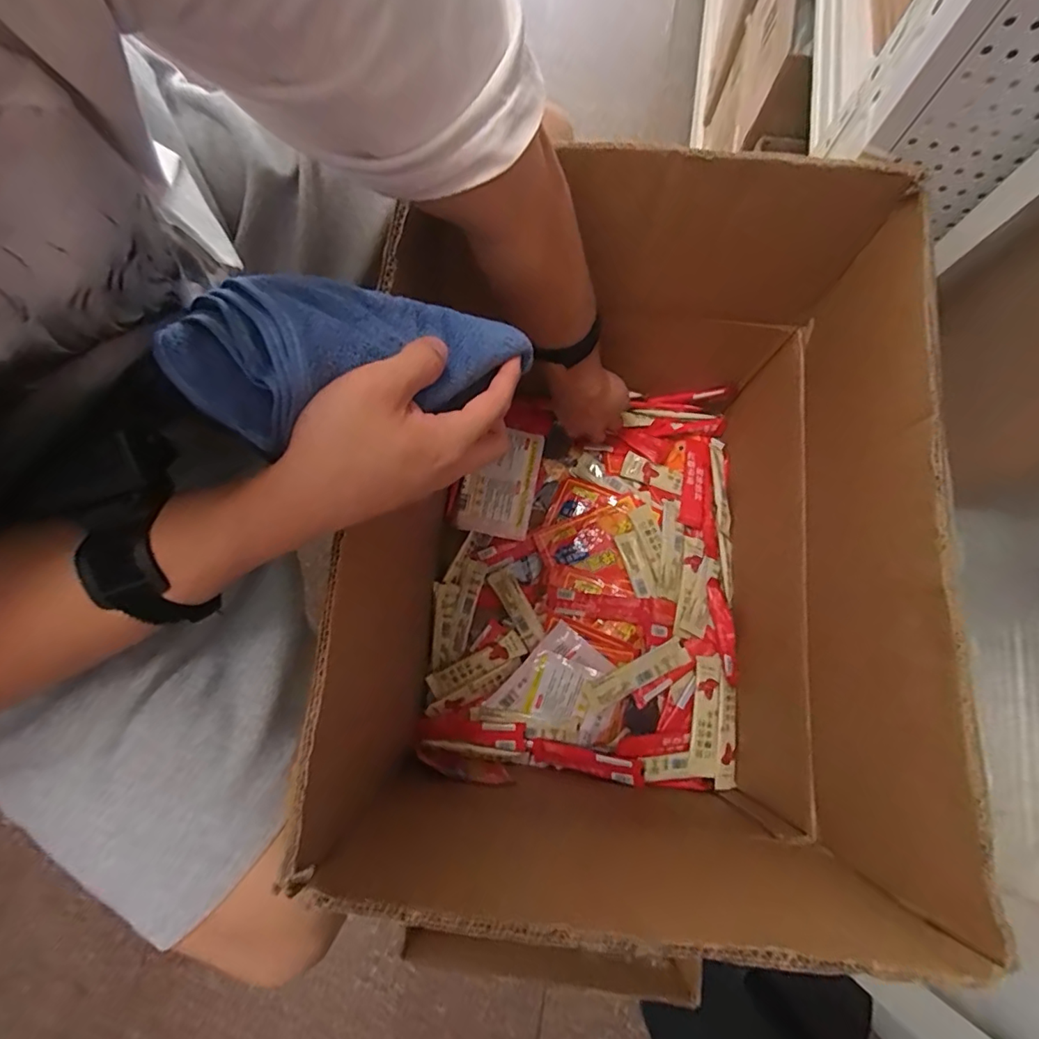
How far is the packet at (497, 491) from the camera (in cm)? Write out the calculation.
Endpoints: (508, 427), (487, 535)
Real size ≈ 15.1 cm
Size in the image = √((508 − 487)² + (535 − 427)²) = 110 px
Focal length ≈ 530 px
Depth = focal length × real size ÷ size in the image = 530 × 15.1 ÷ 110 = 72.8 cm
